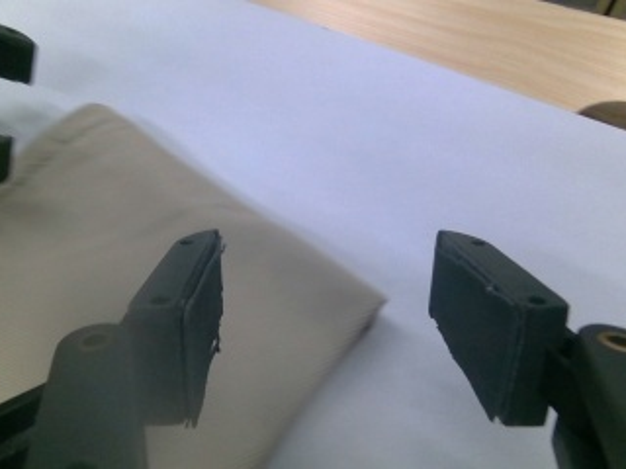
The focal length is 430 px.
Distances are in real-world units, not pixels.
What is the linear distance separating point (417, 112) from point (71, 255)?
0.16 meters

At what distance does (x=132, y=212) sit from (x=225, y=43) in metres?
0.11

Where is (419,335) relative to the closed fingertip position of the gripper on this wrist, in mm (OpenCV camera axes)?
(32, 26, 27)

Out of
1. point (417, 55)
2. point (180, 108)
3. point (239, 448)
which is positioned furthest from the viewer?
point (417, 55)

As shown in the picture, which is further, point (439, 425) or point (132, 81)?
point (132, 81)

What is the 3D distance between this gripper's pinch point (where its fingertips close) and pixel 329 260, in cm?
4.3

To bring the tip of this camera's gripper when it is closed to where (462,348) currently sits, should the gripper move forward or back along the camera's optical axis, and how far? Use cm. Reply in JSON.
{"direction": "back", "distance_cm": 2.4}

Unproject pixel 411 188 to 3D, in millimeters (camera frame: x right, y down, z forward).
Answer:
(39, -18, 170)

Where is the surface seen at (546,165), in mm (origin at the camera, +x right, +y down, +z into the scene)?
(90, -27, 169)

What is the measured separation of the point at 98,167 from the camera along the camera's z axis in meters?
0.19

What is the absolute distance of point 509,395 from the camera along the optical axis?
73 mm

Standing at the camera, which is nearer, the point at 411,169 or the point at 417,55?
the point at 411,169

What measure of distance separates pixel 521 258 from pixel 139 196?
15.0 centimetres

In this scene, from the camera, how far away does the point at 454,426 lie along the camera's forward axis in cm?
12.5

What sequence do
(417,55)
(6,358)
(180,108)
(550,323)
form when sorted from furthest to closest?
(417,55), (180,108), (6,358), (550,323)

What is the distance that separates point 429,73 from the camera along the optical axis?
0.661 ft

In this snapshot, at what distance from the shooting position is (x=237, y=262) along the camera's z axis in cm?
15.6

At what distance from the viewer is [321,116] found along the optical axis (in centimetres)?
19.5

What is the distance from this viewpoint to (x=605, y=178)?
0.537ft

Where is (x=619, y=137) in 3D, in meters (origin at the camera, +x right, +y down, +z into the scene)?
(0.120, -0.038, 0.173)

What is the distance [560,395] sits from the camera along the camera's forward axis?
0.07 metres

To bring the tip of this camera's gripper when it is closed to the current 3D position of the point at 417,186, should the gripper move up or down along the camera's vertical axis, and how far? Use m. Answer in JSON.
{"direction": "up", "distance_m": 0.025}

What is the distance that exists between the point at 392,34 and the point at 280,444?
23.0 centimetres

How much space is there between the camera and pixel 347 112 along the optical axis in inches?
7.64

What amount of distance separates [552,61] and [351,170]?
0.453 ft

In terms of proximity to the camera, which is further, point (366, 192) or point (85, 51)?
point (85, 51)

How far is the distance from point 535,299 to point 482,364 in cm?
1.7
